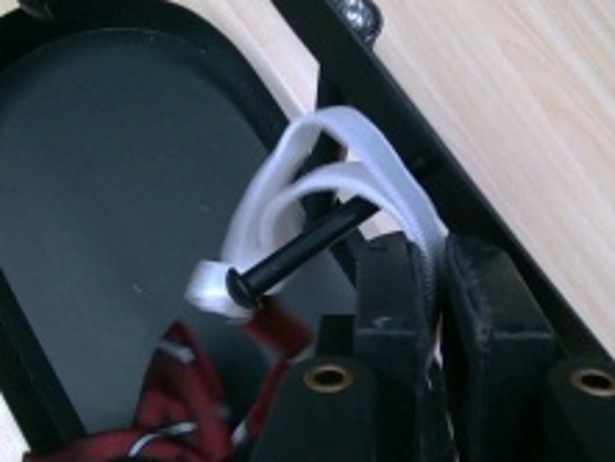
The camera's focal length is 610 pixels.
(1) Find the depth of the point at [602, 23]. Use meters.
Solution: 0.336 meters
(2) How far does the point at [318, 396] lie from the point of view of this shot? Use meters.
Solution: 0.066 meters
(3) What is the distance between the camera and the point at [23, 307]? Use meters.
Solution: 0.282 meters
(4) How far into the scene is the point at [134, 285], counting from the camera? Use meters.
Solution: 0.285 meters
